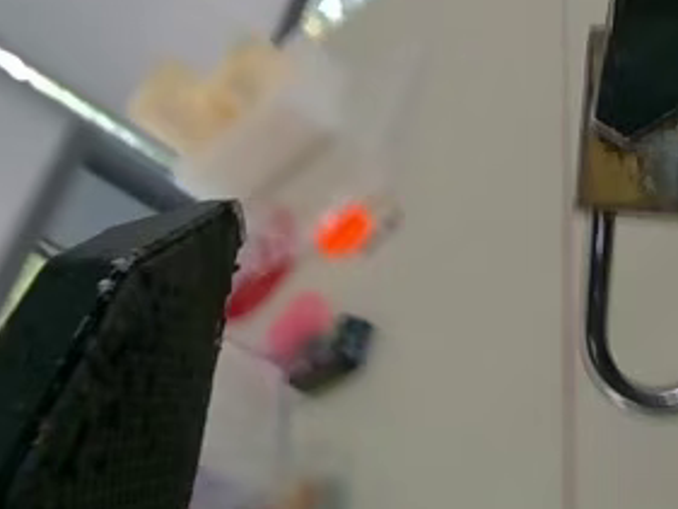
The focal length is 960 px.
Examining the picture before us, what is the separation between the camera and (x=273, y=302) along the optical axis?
0.595 m

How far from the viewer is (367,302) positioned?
502 millimetres

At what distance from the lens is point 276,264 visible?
0.622 m

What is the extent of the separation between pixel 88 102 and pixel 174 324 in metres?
0.938

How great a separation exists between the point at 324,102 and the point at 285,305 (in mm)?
131

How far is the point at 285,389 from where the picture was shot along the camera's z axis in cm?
47.3

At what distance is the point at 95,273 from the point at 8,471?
0.019 metres

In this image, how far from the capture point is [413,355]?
442 mm

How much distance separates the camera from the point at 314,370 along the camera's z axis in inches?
19.04

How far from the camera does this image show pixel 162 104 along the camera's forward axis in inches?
25.46

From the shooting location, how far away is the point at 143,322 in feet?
0.262

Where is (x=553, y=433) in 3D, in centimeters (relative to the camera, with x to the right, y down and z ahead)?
(7.6, 6.3, 33.8)

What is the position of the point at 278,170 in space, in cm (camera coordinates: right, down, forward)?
(-3.9, -5.7, 64.2)

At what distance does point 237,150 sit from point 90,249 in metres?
0.559

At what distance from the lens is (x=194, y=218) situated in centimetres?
9.5

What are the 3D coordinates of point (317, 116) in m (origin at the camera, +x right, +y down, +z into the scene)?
(-0.013, -0.088, 0.610)
